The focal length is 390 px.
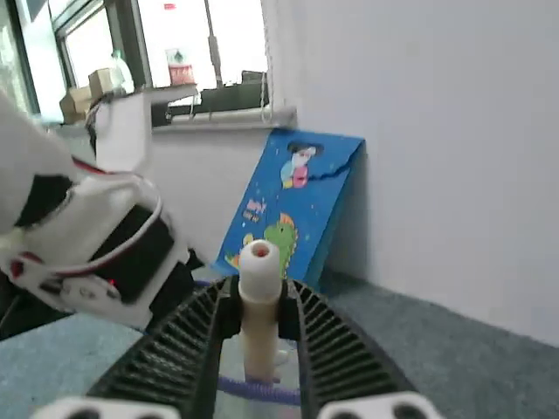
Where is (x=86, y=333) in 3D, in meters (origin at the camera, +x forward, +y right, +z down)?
(0.529, -0.269, 0.166)

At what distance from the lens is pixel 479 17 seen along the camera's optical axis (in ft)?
1.33

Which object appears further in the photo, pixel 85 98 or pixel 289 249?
pixel 85 98

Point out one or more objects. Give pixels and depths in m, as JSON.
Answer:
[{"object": "white pen", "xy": [258, 305], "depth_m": 0.120}]

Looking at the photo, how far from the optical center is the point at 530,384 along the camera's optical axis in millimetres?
374

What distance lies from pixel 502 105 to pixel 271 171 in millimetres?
348

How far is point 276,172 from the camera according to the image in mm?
637

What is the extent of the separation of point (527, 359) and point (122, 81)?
1517 mm

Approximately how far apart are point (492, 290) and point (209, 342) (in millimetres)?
454

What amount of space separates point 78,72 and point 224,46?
146.4 cm

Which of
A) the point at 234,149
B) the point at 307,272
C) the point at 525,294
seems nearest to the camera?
the point at 525,294

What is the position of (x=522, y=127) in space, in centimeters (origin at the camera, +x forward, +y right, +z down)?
(40.0, 23.8, -8.4)

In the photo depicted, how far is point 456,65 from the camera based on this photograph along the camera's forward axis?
43.5 centimetres

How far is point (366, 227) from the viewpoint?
1.907 ft

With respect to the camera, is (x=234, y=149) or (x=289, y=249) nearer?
(x=289, y=249)

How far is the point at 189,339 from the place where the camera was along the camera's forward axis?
9.5cm

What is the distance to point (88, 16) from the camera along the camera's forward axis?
66.70 inches

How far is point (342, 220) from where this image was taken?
613 mm
